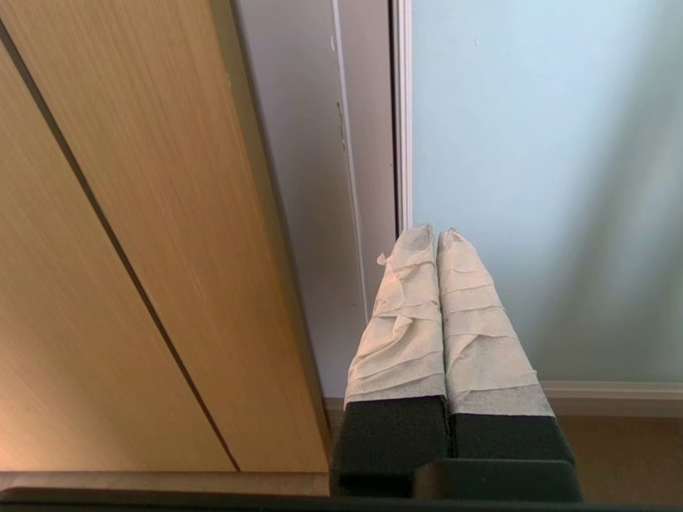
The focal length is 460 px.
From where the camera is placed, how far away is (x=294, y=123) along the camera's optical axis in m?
0.52

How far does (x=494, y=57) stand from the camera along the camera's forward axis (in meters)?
0.47

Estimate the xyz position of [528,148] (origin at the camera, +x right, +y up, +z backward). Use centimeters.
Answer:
(22.2, 12.7, -53.0)

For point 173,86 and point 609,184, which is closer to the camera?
point 173,86

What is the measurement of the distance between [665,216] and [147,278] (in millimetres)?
635

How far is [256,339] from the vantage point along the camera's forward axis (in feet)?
1.92

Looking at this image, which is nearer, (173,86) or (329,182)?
(173,86)

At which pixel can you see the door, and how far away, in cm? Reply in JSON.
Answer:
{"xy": [196, 237], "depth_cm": 49.0}

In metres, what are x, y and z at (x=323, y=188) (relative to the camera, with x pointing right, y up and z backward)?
(-0.019, 0.081, -0.567)

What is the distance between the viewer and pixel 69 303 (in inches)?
22.93

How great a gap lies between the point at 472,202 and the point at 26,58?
466 mm

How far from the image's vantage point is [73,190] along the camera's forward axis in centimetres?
47.1

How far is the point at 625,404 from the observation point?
807mm

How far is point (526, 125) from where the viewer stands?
514 mm

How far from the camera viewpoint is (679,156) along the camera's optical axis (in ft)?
1.67

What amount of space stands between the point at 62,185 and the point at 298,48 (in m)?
0.26

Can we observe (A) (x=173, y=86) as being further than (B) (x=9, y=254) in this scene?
No

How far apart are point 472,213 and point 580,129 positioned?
16.1 cm
